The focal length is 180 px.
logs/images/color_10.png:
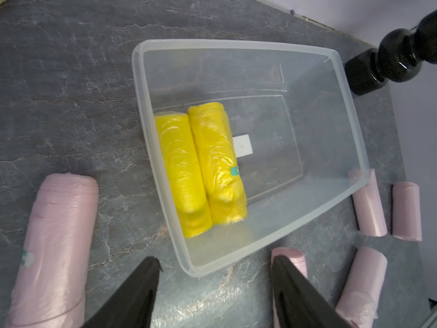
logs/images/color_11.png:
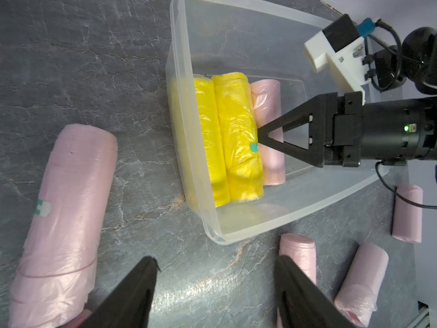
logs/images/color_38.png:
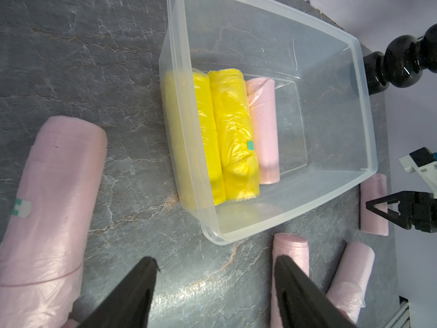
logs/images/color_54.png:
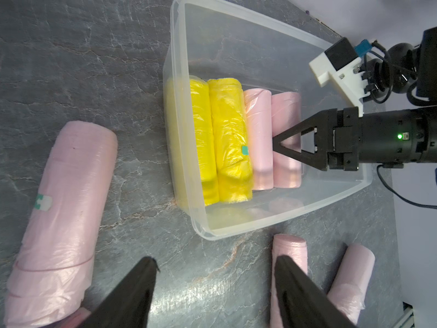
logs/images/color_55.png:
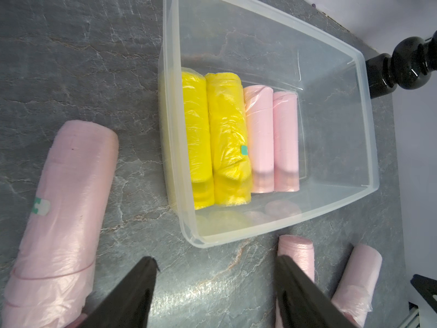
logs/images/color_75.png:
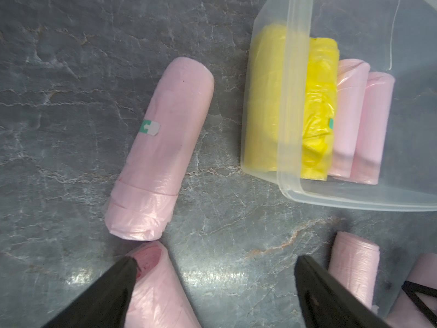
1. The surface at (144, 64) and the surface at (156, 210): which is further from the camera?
The surface at (144, 64)
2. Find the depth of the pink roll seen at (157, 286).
Approximately 146 mm
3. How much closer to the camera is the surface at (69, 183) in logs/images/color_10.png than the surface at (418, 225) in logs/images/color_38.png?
187 mm
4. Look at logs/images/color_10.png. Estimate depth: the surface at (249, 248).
Approximately 180 mm
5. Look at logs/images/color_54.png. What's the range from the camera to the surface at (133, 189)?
Approximately 203 mm
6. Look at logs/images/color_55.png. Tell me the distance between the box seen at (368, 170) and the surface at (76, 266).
Approximately 372 mm
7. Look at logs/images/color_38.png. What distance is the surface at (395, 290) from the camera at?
Approximately 553 mm
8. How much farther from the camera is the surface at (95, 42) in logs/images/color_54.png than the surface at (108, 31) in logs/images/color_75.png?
31 mm
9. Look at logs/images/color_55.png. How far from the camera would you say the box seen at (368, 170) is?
Approximately 288 mm
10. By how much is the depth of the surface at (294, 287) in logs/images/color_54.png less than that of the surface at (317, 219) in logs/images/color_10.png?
284 mm
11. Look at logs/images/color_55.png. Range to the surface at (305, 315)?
Approximately 69 mm
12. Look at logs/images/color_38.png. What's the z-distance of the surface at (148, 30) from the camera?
Approximately 209 mm
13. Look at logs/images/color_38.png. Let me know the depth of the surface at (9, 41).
Approximately 146 mm
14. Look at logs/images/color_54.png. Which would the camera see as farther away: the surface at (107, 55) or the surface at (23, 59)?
The surface at (107, 55)
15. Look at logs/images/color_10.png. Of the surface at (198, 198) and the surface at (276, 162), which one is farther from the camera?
The surface at (276, 162)
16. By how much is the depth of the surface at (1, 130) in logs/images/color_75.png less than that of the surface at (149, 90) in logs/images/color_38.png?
69 mm
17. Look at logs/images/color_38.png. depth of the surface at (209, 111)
Approximately 190 mm
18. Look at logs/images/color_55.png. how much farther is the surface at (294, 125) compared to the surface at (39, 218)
Approximately 137 mm
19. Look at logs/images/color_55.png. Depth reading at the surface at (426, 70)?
Approximately 390 mm
